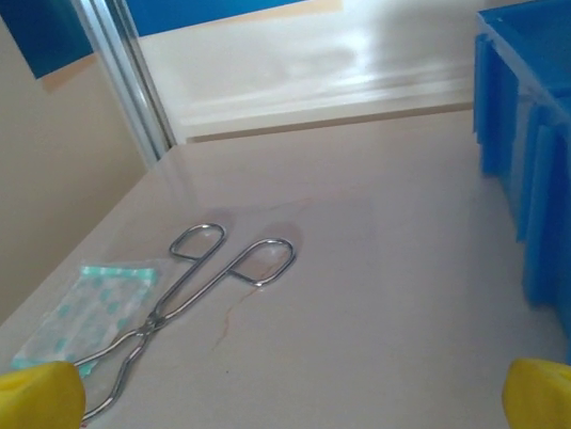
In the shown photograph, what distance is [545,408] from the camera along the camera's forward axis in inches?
3.07

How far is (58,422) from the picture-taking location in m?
0.085

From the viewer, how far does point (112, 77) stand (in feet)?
1.622

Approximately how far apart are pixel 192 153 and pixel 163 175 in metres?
0.053

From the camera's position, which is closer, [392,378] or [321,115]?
[392,378]

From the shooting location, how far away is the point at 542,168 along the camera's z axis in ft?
0.561

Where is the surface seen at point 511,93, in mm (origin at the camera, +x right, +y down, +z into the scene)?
(137, -73, 255)

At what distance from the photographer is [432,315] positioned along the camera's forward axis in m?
0.226

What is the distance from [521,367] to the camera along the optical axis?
8.6 centimetres

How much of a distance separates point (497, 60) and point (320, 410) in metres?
0.234

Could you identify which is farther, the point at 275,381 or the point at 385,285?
the point at 385,285

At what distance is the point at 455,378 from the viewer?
19.3cm

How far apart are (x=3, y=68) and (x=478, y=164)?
1.371 feet

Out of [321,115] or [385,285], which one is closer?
[385,285]

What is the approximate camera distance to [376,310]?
0.782ft

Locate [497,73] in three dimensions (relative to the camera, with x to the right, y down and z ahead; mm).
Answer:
(137, -91, 271)

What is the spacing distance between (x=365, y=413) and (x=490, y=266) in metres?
0.119
